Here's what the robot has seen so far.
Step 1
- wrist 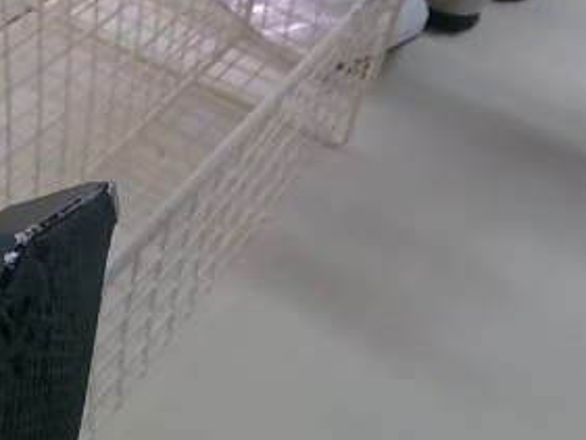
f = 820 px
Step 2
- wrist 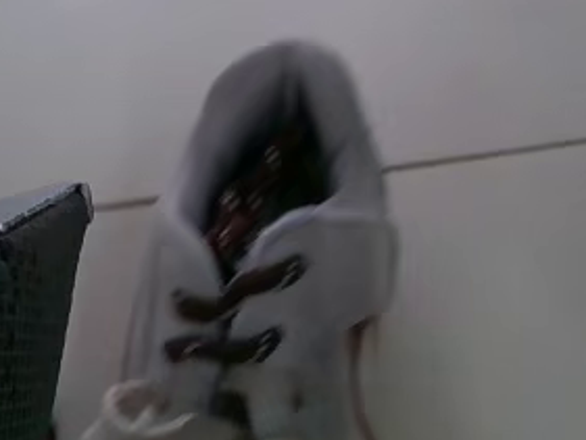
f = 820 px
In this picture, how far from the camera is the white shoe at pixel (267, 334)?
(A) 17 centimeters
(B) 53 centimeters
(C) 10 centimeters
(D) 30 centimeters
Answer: (A) 17 centimeters
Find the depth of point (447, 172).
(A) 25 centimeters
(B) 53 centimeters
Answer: (A) 25 centimeters
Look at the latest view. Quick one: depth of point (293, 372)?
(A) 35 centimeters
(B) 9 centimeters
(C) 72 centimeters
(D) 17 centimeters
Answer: (D) 17 centimeters
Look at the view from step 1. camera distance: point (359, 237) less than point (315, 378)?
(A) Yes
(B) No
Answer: (B) No
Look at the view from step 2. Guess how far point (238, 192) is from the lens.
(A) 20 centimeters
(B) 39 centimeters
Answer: (A) 20 centimeters
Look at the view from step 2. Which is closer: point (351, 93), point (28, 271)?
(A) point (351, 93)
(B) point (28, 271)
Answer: (B) point (28, 271)
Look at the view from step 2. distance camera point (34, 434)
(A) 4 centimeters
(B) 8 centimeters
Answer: (B) 8 centimeters
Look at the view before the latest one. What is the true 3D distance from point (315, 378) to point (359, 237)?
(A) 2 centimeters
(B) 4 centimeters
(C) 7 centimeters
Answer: (C) 7 centimeters
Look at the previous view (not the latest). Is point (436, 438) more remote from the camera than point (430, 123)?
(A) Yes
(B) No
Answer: (B) No
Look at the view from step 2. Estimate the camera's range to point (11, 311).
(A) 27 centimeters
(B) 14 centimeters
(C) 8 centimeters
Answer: (C) 8 centimeters
